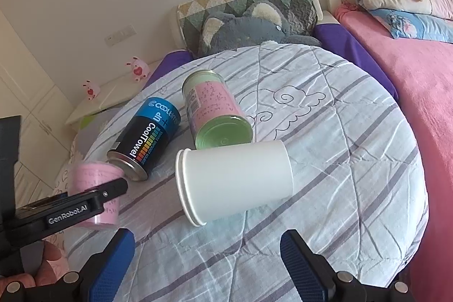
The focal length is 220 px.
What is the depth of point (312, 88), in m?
0.280
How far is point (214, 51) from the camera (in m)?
0.876
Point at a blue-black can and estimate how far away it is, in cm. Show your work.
Position in the image: (147, 138)
Edges: (126, 124), (164, 151)
Span in pixels = √((164 - 126)² + (151 - 124)²) = 47 px
Actual span ≈ 6.4 cm
Depth = focal length × actual span / span in pixels = 220 × 6.4 / 47 = 30.0 cm
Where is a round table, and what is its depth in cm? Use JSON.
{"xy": [355, 151], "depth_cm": 19.7}
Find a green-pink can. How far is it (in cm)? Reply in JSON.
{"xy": [214, 115], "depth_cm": 22.4}
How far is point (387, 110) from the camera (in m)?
0.207
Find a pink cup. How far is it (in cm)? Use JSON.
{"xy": [95, 180], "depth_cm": 20.9}
